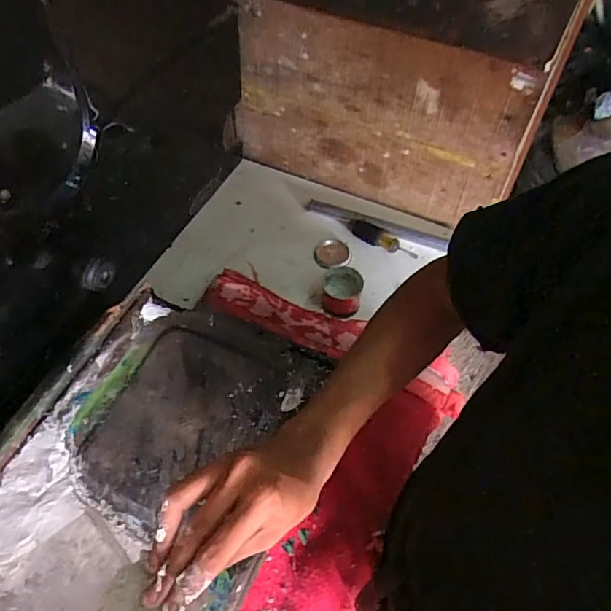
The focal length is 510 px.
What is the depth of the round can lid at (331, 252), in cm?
99.2
